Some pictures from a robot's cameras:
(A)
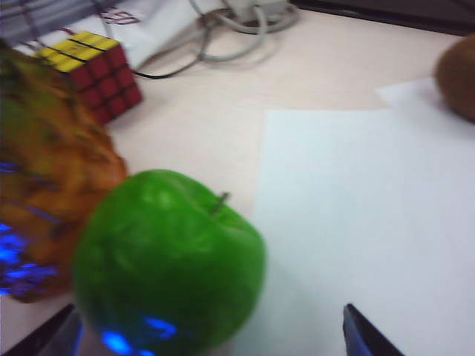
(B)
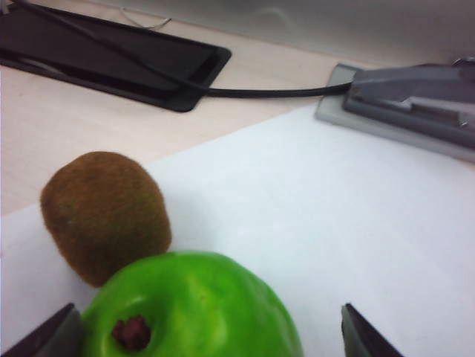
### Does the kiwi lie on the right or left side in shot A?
right

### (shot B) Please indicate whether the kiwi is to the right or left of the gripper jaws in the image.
left

